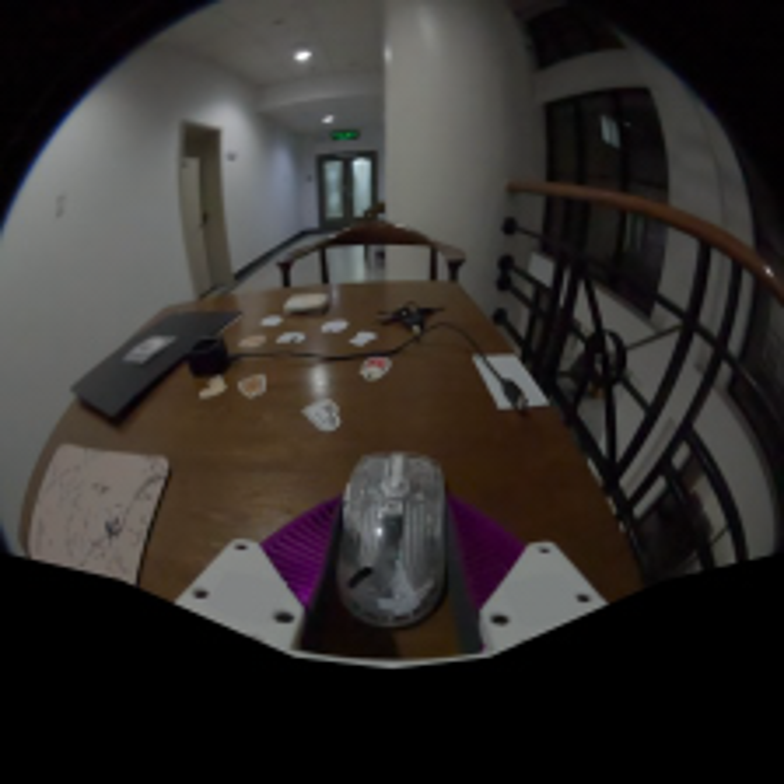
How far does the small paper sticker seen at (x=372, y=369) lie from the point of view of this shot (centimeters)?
Its depth is about 34.8 cm.
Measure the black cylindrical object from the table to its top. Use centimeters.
I'd say 3.2 cm.
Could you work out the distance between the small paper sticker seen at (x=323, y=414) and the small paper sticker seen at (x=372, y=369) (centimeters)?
Looks like 9.0 cm.
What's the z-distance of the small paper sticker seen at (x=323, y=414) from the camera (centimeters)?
28.5 cm, roughly.
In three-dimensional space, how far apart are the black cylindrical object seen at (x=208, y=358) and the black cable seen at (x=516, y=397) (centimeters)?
Around 36.0 cm, point to point.
